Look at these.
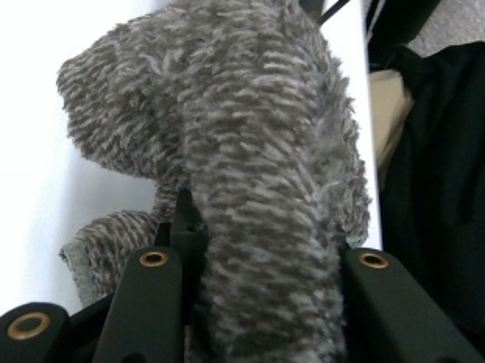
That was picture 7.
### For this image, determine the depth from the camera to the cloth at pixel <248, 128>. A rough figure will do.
0.08 m.

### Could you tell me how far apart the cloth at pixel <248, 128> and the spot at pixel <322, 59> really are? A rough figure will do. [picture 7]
0.03 m.

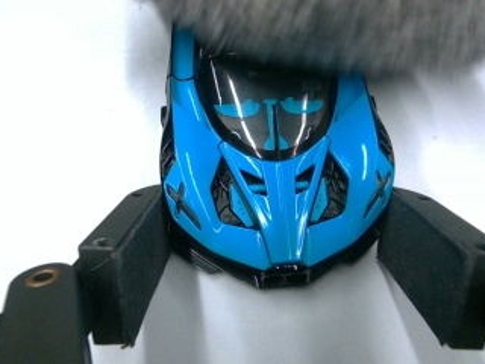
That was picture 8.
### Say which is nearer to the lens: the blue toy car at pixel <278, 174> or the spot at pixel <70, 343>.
The spot at pixel <70, 343>.

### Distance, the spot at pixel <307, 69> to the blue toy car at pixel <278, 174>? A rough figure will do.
0.03 m.

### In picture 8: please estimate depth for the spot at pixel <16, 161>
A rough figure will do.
0.12 m.

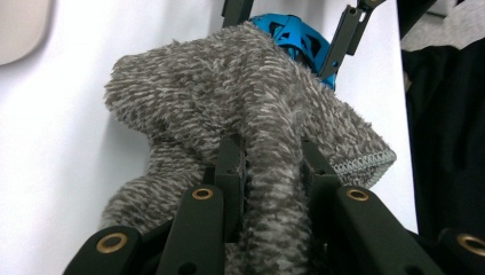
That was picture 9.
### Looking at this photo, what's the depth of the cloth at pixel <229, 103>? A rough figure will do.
0.09 m.

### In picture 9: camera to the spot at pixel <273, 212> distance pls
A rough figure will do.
0.07 m.

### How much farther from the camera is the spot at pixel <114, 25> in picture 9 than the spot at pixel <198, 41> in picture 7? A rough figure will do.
0.09 m.

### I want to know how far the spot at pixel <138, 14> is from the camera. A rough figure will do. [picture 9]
0.18 m.

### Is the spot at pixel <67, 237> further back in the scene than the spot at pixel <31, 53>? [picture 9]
No.

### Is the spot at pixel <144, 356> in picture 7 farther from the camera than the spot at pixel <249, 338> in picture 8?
No.

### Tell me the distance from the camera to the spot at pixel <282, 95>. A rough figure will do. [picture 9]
0.09 m.

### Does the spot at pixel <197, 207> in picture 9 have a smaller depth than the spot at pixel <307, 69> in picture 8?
Yes.

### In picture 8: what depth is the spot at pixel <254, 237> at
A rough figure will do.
0.08 m.

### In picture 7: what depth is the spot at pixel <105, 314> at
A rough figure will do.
0.07 m.

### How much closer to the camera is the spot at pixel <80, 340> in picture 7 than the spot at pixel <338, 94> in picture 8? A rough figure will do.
0.02 m.

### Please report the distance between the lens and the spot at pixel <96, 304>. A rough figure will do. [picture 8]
0.06 m.

